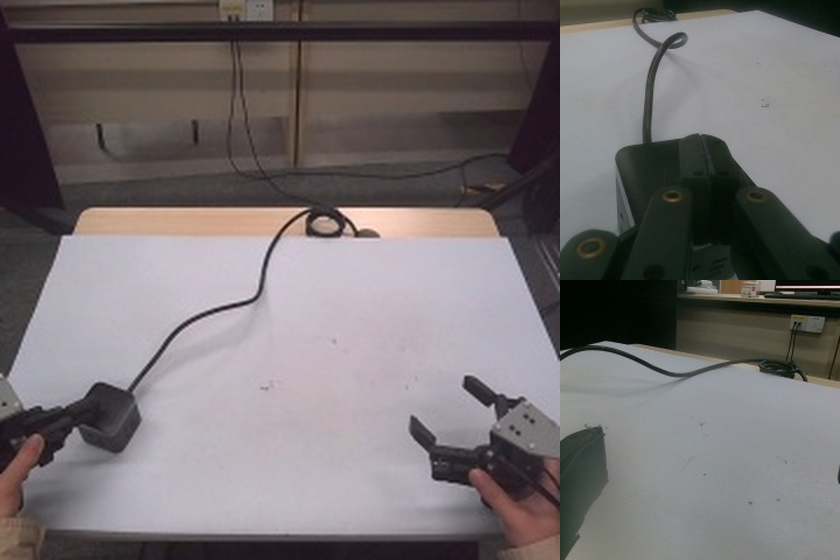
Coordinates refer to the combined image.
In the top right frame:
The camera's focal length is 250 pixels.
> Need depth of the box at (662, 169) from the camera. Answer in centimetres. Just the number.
10.5
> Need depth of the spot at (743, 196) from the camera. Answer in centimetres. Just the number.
7.5
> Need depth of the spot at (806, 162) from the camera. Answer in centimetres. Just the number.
24.4
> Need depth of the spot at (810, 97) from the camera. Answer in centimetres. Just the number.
35.2
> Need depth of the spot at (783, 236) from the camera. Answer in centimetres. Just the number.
6.0
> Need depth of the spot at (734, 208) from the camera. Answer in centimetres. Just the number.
7.5
